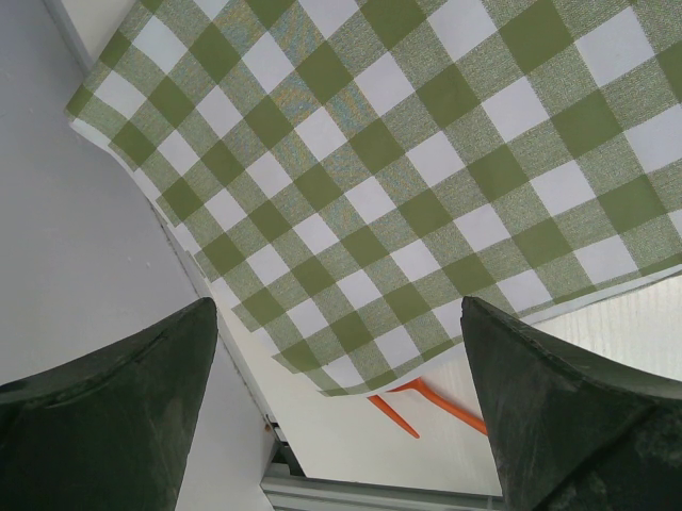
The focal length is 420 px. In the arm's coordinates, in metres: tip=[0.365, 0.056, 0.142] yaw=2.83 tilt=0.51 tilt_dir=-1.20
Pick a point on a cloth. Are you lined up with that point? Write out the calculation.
Cloth: at (360, 165)
Going straight down, the gripper lands at: (408, 194)
Gap right in the picture ≈ -0.030 m
Gap up in the picture ≈ 0.015 m
Picture right, in the arm's axes = (cos(yaw), sin(yaw)) = (cos(2.83), sin(2.83)) = (-0.952, 0.307)
Picture up, in the arm's axes = (-sin(yaw), cos(yaw)) = (-0.307, -0.952)
Move = gap right × picture right + gap up × picture up = -0.030 × (-0.952, 0.307) + 0.015 × (-0.307, -0.952) = (0.024, -0.023) m
Goal = tip + move = (0.365, 0.056) + (0.024, -0.023) = (0.389, 0.033) m
Length of the move = √(0.024² + (-0.023)²) = 0.033 m
Lined up (within 0.02 m)? 0.033 ≥ 0.02, so no
